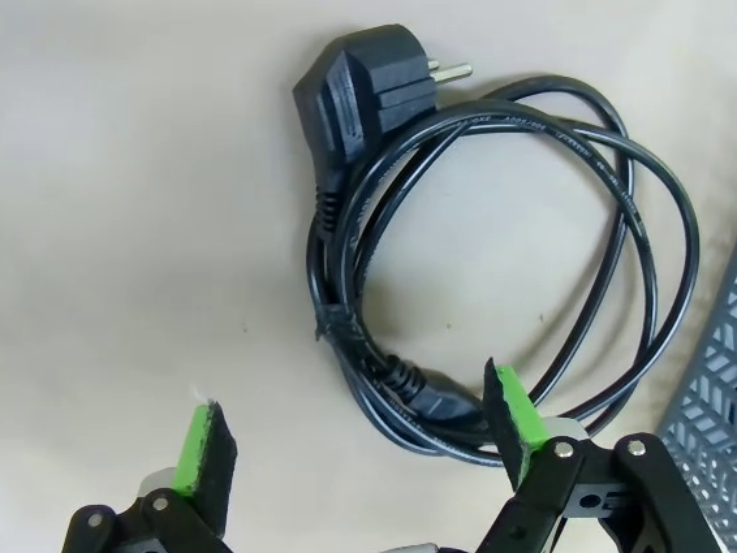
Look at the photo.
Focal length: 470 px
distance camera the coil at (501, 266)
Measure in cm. 18.8 cm from the camera.
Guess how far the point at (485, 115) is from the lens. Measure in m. The depth is 0.133 m.
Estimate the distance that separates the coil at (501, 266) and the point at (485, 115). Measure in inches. 2.9 in
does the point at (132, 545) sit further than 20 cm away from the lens No
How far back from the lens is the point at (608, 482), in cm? Approximately 8.9 cm.
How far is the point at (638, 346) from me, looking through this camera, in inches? It's about 7.9 in away.
